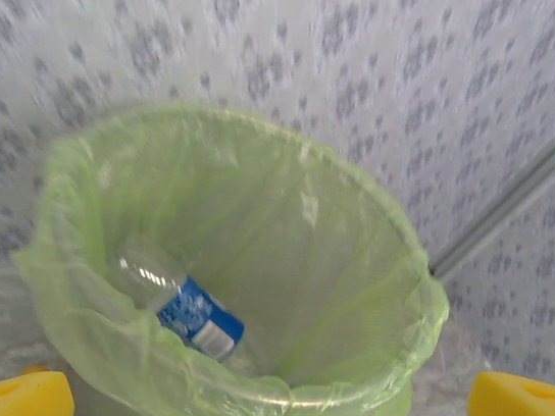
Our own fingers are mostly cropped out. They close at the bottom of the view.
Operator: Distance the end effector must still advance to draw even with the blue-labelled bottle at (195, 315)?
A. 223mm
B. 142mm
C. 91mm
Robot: A
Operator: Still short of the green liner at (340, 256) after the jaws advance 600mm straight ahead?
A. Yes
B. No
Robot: B
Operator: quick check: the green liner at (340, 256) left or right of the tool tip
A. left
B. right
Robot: B
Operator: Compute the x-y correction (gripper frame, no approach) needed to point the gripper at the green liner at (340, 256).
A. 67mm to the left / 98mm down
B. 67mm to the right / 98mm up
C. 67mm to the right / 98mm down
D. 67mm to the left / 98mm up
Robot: C
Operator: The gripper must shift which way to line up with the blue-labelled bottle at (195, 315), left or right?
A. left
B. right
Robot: A
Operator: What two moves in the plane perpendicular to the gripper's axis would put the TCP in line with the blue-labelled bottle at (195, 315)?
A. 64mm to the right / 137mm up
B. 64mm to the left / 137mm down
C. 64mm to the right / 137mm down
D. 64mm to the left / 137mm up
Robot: B
